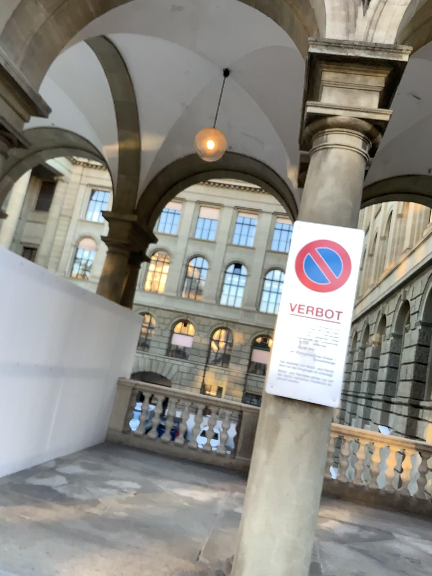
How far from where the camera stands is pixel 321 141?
117 inches

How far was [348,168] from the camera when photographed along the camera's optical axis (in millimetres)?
2971

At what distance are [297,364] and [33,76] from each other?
3.48 m

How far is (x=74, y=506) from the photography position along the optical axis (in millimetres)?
4199

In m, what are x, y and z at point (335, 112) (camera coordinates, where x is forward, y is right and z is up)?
(2.95, 0.73, 1.03)

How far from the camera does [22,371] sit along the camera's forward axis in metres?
4.84

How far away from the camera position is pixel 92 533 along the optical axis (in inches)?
147

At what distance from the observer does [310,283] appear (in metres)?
2.73

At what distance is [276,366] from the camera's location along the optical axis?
2.70 m

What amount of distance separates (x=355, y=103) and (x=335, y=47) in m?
0.37

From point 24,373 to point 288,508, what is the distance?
129 inches

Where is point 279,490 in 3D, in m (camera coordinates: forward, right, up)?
(2.59, 0.34, -1.12)

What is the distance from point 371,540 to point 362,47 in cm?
462

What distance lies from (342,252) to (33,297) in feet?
10.7

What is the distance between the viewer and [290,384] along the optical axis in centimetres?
265

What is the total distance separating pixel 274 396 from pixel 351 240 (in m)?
0.99

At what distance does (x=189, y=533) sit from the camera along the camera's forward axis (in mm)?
4172

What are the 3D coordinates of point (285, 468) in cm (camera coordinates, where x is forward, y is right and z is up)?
(260, 38, -100)
